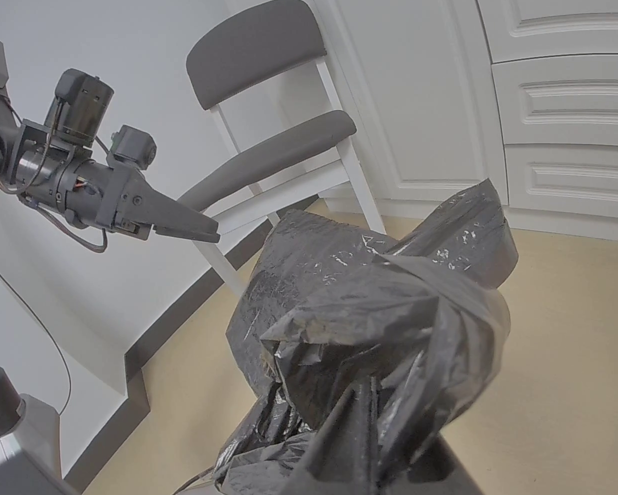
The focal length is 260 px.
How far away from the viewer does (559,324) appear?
0.339 m

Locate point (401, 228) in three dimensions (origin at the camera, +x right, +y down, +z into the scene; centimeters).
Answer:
(31.2, -6.4, 84.1)

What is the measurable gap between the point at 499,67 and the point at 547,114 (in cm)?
13.9

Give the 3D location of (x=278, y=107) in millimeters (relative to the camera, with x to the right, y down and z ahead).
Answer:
(-136, -530, 946)

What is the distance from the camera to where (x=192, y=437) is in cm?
59.1

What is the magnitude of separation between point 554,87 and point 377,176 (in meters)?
0.584

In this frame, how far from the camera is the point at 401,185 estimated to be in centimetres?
78.5

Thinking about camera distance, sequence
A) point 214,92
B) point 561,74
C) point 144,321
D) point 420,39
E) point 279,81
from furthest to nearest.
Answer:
point 144,321
point 279,81
point 214,92
point 420,39
point 561,74

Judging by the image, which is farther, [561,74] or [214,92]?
[214,92]

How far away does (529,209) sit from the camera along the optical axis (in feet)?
1.653

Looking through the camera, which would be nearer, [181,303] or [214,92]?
[214,92]

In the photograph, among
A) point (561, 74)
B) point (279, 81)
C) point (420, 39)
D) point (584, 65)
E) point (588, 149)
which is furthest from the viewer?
point (279, 81)

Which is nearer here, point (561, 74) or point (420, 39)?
point (561, 74)

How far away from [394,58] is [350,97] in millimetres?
193

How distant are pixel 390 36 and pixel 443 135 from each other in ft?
0.912

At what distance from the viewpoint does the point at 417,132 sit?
0.618 m

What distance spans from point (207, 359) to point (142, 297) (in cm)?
39.8

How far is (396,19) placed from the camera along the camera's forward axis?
44.8cm

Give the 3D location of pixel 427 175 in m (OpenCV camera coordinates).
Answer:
(0.338, -0.212, 0.688)

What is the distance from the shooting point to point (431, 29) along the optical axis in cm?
41.3

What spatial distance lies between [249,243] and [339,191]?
484 mm

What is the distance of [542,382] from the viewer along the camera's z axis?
11.57 inches

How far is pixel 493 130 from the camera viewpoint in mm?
461
